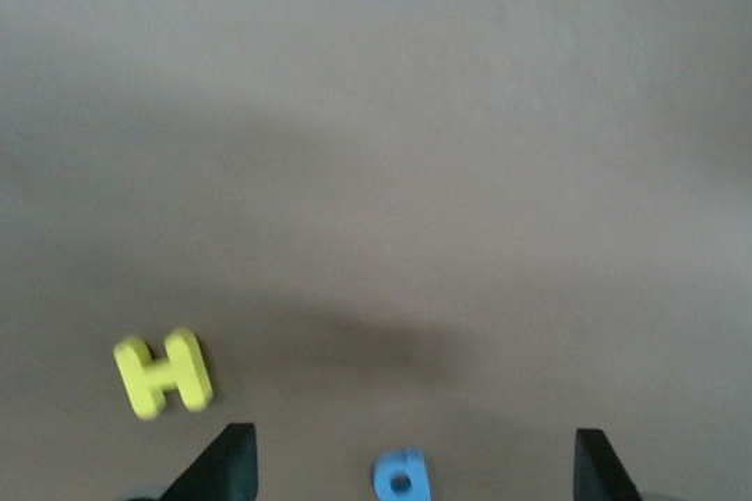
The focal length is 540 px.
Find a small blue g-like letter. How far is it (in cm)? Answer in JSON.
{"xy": [401, 475], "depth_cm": 24.3}
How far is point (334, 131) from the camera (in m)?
0.205
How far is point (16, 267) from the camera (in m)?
0.207
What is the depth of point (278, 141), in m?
0.204
